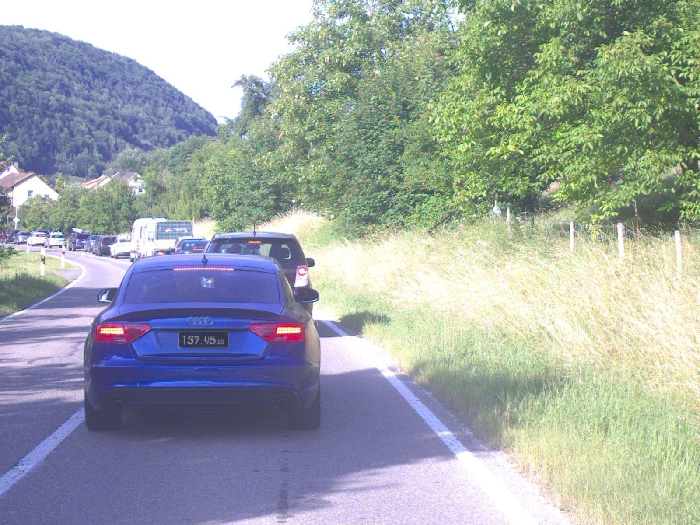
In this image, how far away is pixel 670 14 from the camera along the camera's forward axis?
1065 inches

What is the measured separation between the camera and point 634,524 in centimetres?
754

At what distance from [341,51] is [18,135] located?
83.4 feet

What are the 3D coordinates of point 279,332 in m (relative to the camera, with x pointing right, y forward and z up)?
(-0.51, 10.81, -0.50)

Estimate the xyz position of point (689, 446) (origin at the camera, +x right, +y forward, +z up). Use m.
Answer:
(2.09, 9.25, -1.12)

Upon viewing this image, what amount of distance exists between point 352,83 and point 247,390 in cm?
5083

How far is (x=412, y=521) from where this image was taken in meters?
8.14

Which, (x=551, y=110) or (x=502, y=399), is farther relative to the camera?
(x=551, y=110)

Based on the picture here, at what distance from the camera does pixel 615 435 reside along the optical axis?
10.9 m

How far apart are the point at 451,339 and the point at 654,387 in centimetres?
736

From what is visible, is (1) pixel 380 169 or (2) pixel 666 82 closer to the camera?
(2) pixel 666 82

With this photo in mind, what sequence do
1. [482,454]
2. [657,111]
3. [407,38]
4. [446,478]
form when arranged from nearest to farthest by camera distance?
[446,478] → [482,454] → [657,111] → [407,38]

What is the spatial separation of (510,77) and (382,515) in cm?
2256

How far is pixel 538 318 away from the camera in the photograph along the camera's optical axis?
1901 cm

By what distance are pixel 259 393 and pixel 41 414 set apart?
300cm

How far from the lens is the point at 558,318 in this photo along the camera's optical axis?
1882 cm

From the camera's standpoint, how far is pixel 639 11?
1138 inches

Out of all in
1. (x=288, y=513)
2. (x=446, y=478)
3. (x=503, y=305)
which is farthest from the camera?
(x=503, y=305)

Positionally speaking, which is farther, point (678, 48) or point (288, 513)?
point (678, 48)

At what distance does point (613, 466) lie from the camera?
30.9ft

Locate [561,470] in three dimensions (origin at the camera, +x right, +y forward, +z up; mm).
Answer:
(1315, 9332, -1284)

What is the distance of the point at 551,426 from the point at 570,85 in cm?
1743

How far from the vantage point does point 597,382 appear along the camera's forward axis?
1335 centimetres
